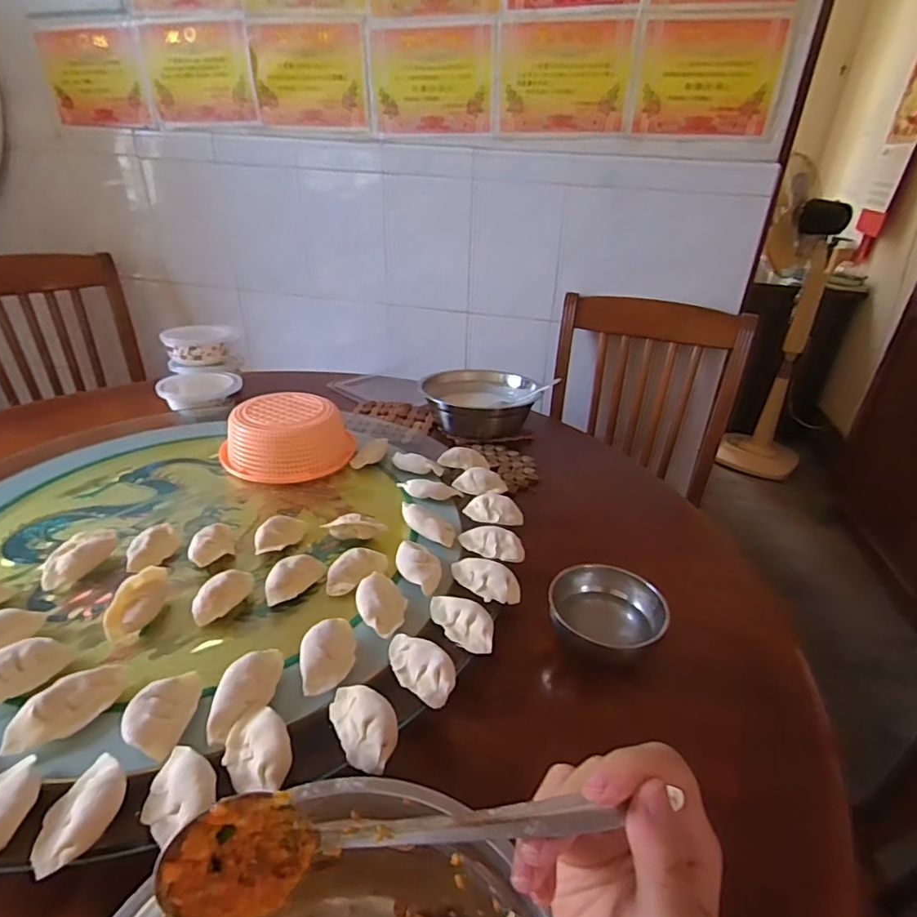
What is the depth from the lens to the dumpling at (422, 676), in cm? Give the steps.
Edges: (389, 643), (452, 690)
True size across the view ≈ 6.4 cm
Apparent size = √((452 − 389)² + (690 − 643)²) = 79 px
Focal length ≈ 550 px
Depth = focal length × true size ÷ apparent size = 550 × 6.4 ÷ 79 = 44.6 cm
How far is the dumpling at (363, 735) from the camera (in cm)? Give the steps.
Edges: (364, 685), (364, 773)
True size across the view ≈ 6.4 cm
Apparent size = 773 − 685 = 88 px
Depth = focal length × true size ÷ apparent size = 550 × 6.4 ÷ 88 = 40.0 cm
